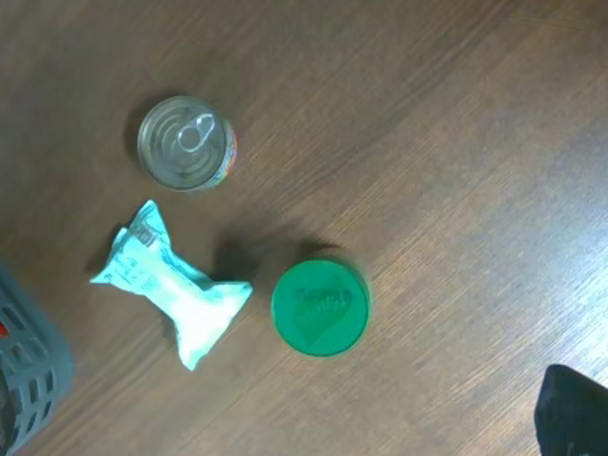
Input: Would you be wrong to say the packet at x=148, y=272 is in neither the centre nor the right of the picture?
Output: No
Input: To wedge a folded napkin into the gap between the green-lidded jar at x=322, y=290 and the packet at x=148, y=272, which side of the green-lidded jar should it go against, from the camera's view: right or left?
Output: Left
